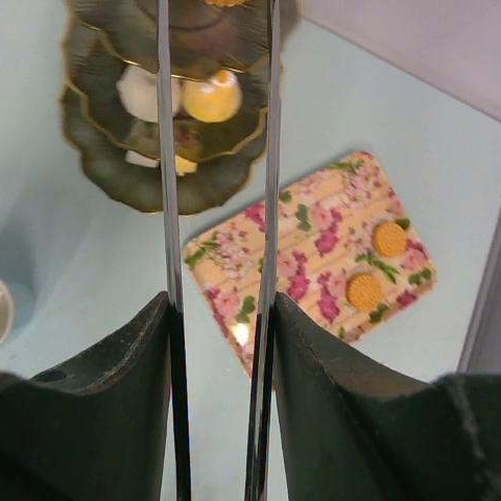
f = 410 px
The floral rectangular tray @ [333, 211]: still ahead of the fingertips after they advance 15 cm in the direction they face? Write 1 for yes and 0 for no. 1
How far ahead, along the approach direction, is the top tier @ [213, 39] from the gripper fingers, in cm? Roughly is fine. 21 cm.
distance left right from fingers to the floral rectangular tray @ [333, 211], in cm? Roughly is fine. Right by 14 cm.
